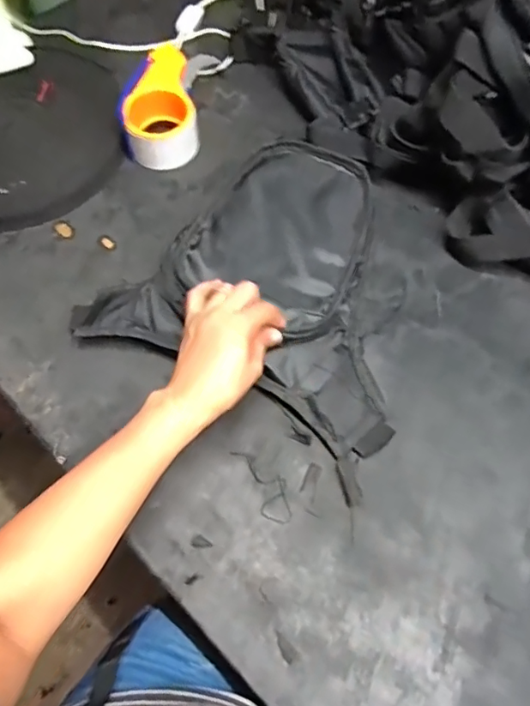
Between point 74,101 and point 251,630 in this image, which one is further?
point 74,101

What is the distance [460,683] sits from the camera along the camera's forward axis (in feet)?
1.192

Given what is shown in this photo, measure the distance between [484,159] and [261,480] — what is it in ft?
1.203

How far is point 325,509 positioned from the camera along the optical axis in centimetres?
42.7

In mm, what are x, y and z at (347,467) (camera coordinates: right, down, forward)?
(70, 97, 439)

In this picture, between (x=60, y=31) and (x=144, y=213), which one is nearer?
(x=144, y=213)

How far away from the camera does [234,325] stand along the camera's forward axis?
420mm

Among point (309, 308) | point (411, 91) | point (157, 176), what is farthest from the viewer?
point (157, 176)

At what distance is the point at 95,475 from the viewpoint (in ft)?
1.241

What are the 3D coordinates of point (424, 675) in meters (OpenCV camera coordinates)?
(0.114, 0.231, 0.368)

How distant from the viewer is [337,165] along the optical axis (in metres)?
0.581

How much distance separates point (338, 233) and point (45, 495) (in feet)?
1.192

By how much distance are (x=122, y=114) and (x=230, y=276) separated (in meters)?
0.254

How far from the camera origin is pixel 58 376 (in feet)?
1.625

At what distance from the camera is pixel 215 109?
2.244 feet

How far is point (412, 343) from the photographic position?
0.501 meters

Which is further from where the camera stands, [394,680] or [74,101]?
[74,101]

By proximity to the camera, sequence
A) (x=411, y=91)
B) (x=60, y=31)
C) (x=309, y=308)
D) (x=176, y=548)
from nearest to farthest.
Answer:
1. (x=176, y=548)
2. (x=309, y=308)
3. (x=411, y=91)
4. (x=60, y=31)

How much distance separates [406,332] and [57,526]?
13.74 inches

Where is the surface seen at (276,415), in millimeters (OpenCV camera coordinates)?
(10, 56, 464)

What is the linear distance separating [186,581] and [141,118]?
1.622 ft

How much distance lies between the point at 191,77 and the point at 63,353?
0.429m

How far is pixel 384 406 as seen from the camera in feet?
1.539
